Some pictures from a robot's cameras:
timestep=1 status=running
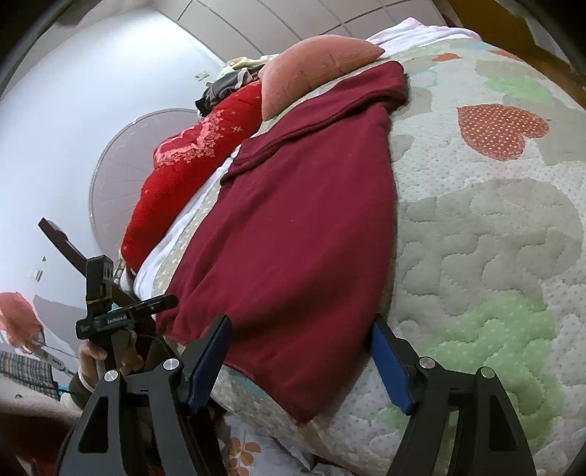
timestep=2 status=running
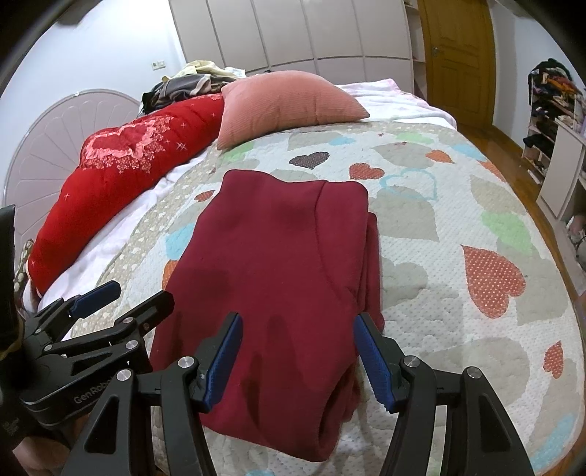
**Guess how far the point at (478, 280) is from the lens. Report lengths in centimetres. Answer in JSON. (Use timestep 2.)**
{"estimate_cm": 17.6}

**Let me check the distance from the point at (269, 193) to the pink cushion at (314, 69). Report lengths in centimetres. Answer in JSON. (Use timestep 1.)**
{"estimate_cm": 48.9}

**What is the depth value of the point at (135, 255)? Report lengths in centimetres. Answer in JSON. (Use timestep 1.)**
{"estimate_cm": 59.8}

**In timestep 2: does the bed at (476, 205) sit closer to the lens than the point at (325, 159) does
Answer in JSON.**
{"estimate": true}

